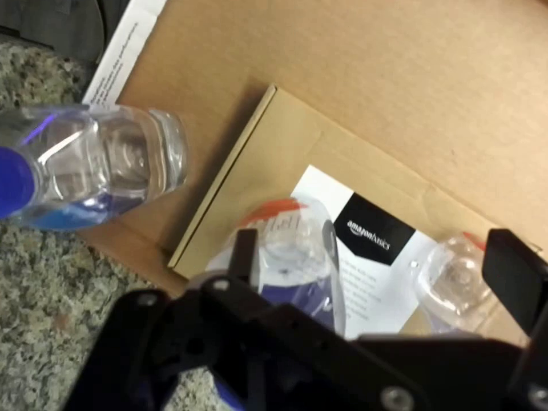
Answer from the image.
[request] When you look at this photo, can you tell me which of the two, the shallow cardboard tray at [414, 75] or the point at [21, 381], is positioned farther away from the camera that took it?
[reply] point at [21, 381]
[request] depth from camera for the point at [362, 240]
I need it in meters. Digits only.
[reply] 0.315
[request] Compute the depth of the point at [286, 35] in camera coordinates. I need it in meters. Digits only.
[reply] 0.315
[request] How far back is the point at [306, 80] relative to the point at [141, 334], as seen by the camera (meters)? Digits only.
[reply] 0.222
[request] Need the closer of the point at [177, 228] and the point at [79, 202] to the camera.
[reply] point at [79, 202]
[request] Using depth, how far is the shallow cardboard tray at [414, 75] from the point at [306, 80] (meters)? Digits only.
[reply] 0.081
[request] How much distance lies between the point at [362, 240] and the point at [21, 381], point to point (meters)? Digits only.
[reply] 0.350
